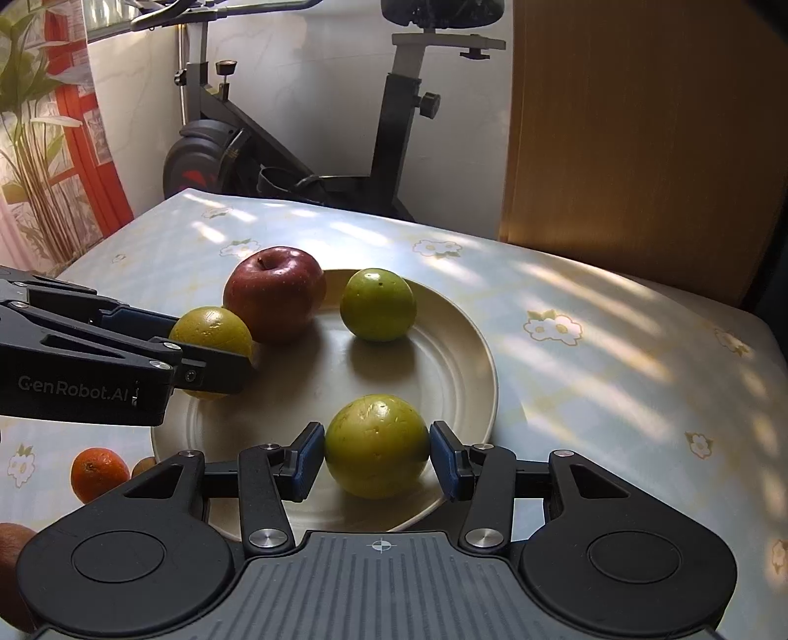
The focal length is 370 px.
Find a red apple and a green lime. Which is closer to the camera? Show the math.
Red apple: pixel (275, 290), depth ≈ 20.7 cm
Green lime: pixel (376, 438), depth ≈ 13.0 cm
Compare the depths: 13.0 < 20.7
Closer to the camera: green lime
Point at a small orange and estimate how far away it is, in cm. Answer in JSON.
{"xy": [99, 469], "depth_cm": 15.2}
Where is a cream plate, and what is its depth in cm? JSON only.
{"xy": [442, 368], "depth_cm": 22.0}
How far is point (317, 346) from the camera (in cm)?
24.4
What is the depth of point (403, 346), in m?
0.24
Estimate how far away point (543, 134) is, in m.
0.28
